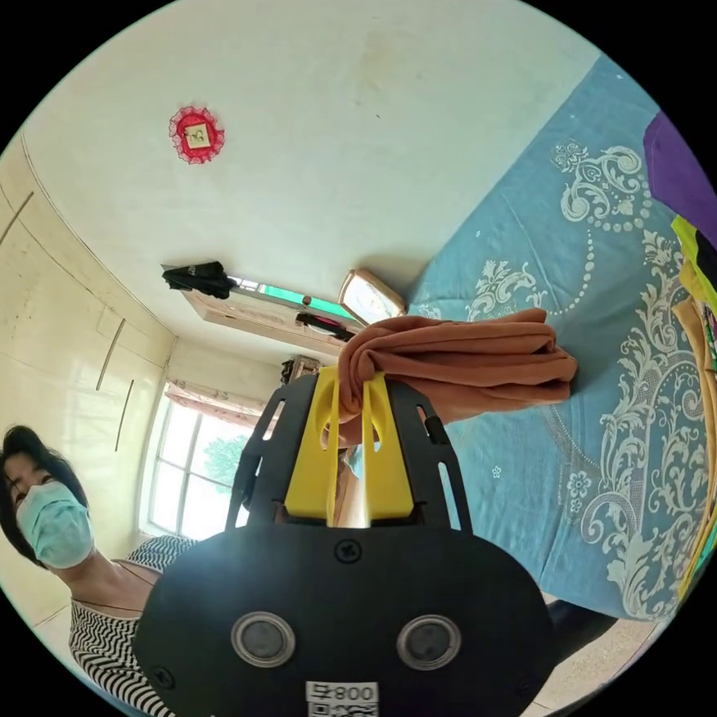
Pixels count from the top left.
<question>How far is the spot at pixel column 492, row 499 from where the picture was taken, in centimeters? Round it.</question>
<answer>33 cm.</answer>
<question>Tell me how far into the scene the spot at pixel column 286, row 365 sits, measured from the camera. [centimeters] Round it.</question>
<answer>268 cm.</answer>
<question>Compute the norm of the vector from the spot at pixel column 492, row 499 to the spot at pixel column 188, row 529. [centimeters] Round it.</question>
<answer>459 cm.</answer>
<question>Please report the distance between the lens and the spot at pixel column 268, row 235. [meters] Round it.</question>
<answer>0.99 m.</answer>
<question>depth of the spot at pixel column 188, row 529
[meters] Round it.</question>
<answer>2.50 m.</answer>
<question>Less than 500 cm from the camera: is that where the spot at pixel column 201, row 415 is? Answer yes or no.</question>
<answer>Yes.</answer>
